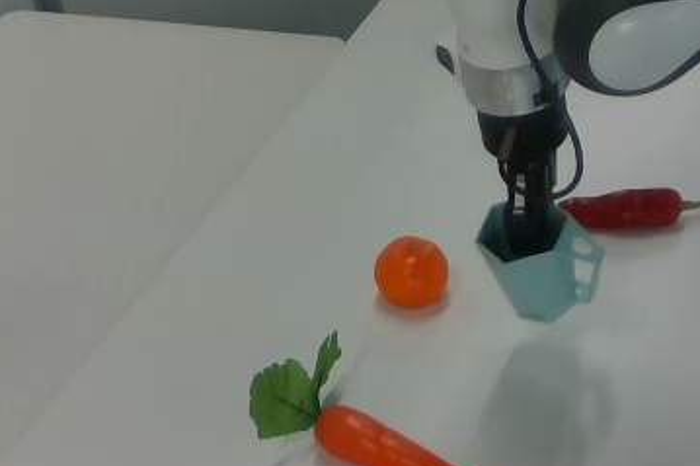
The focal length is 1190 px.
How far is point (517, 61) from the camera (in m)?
0.920
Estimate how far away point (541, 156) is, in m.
0.994
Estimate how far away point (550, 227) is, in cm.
110.1
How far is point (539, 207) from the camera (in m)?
1.053
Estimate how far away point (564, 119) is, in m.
0.992
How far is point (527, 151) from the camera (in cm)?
98.8
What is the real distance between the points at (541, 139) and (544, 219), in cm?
10.2
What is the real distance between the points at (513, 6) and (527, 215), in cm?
19.2
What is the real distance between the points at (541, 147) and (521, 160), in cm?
2.0
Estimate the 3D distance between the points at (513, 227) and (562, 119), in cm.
10.3
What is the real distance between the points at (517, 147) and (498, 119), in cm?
2.9
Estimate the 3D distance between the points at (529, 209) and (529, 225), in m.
0.018
